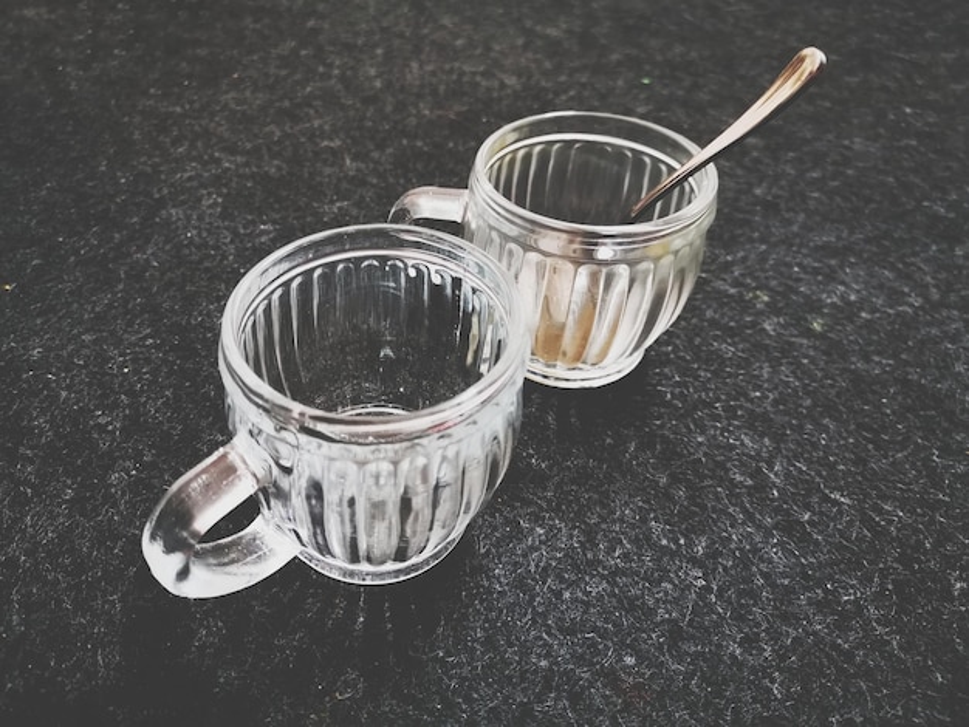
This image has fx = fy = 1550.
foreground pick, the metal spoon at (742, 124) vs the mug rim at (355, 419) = the mug rim
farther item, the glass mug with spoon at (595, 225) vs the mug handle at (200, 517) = the glass mug with spoon
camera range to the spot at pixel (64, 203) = 55.6 cm
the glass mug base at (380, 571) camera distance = 41.4 cm
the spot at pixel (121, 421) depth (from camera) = 46.4 cm
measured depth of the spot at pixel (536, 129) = 48.3 cm
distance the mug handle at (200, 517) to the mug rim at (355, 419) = 4.4 cm
